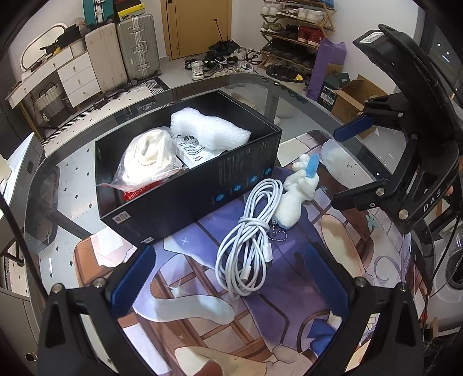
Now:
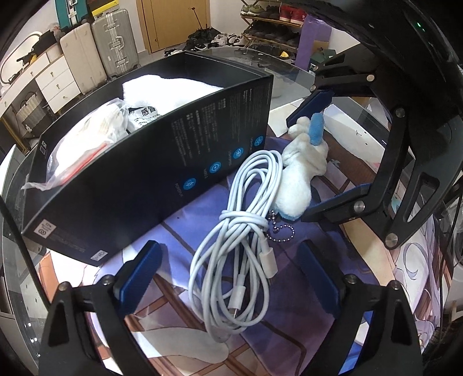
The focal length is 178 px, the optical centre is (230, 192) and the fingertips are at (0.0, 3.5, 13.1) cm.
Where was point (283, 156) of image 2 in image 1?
[285, 183]
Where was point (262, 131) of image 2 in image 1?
[270, 165]
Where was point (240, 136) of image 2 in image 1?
[256, 168]
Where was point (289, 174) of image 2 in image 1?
[287, 197]
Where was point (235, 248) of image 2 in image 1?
[246, 241]
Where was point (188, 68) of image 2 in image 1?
[219, 106]
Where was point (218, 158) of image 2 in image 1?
[240, 182]
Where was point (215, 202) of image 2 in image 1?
[234, 211]
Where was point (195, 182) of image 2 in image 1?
[223, 196]
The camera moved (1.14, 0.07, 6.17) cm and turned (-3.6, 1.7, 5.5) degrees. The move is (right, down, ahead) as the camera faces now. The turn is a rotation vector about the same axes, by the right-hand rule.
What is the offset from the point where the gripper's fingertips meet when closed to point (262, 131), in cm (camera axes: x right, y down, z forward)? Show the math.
Same point in image 1: (270, 165)
Lens distortion: too large to triangulate
Depth ≈ 12.9 cm
Right of the camera ≈ 2.4 cm
Down from the camera ≈ -4.6 cm
From the fingertips = (right, down, depth) - fingertips = (2.4, -4.6, 12.9) - (0.0, 3.5, 13.1) = (2.4, -8.1, -0.2) cm
Between the fingers? no
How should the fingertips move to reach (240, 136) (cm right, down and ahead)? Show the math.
Same point in image 1: (256, 168)
Lens distortion: too large to triangulate
Depth ≈ 11.5 cm
Right of the camera ≈ 0.7 cm
Down from the camera ≈ -3.8 cm
From the fingertips = (right, down, depth) - fingertips = (0.7, -3.8, 11.5) - (0.0, 3.5, 13.1) = (0.7, -7.3, -1.6) cm
Between the fingers? no
